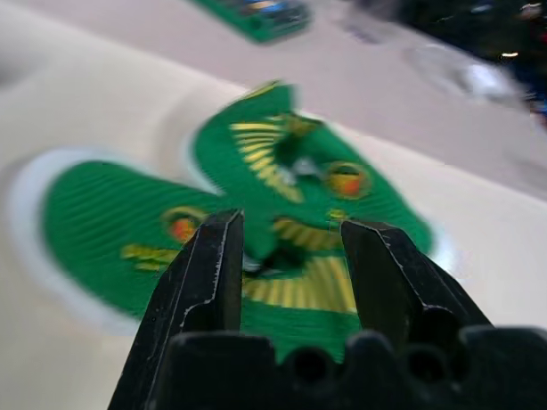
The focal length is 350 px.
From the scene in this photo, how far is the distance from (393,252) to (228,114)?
0.148m

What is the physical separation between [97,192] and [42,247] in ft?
0.104

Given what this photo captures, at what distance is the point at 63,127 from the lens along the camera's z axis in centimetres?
20.3

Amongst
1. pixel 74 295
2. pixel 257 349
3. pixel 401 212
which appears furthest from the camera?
pixel 401 212

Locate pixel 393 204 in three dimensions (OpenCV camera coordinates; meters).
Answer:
(0.067, 0.000, 0.198)

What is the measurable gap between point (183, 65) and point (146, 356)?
0.919 feet

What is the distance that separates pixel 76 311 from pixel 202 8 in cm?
35.9

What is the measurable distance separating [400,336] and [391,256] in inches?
0.64

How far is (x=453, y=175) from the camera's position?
350 millimetres

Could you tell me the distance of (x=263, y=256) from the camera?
0.161m

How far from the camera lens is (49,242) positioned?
14.4 centimetres

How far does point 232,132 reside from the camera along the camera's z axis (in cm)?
19.6

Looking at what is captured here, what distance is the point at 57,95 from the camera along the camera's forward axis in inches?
8.58

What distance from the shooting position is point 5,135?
182 millimetres

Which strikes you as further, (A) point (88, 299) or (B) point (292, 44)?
(B) point (292, 44)

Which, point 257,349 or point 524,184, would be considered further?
point 524,184

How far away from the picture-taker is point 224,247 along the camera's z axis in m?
0.078

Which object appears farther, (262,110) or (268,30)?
(268,30)

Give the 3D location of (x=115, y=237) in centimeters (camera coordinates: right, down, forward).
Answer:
(-6.8, 1.4, 15.0)

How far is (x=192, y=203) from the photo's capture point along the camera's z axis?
17.1cm

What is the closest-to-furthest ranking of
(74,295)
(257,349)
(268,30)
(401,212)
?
(257,349), (74,295), (401,212), (268,30)

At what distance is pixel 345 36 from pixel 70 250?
1.617ft

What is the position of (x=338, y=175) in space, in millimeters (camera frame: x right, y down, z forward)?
(37, -17, 199)
